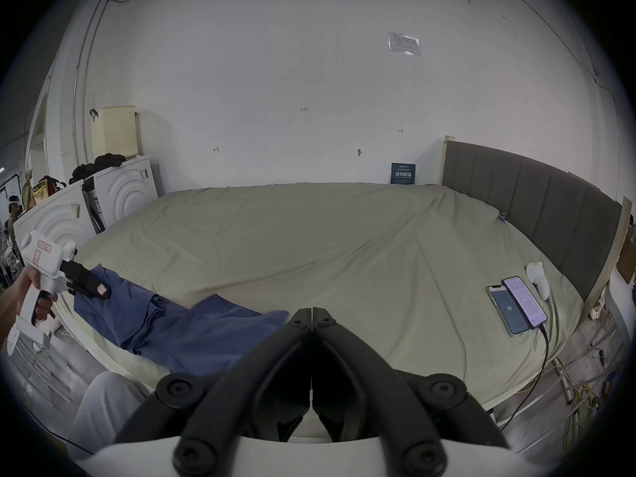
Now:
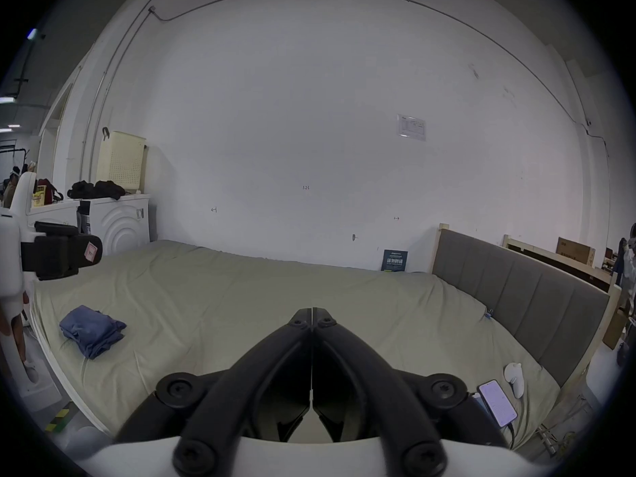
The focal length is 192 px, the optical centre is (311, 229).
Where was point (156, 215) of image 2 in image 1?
[160, 172]
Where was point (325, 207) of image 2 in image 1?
[326, 126]
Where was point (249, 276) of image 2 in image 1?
[260, 198]
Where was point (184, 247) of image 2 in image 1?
[192, 191]
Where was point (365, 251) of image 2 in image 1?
[373, 165]
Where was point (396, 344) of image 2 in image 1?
[413, 236]
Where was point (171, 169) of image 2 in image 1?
[166, 124]
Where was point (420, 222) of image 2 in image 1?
[424, 134]
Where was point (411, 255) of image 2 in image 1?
[419, 168]
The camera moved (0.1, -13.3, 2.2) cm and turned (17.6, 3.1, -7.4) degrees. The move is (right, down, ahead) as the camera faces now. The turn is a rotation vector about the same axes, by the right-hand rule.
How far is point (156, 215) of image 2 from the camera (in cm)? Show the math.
Match in image 1: (160, 172)
Lens distortion: too large to triangulate
Estimated depth ≈ 129.3 cm
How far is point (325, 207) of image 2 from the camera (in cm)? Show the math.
Match in image 1: (326, 126)
Lens distortion: too large to triangulate
Estimated depth ≈ 120.0 cm
